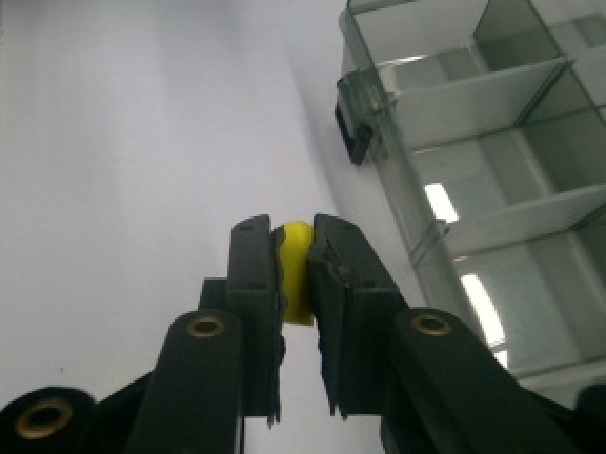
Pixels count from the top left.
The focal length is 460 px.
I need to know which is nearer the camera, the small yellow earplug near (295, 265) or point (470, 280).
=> The small yellow earplug near (295, 265).
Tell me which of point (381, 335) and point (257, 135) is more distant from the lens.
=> Point (257, 135).
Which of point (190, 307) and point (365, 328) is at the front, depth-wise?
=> Point (365, 328).
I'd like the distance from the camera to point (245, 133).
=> Roughly 0.204 meters.
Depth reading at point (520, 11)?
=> Roughly 0.181 meters.
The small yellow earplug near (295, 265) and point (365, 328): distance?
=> Roughly 0.023 meters.
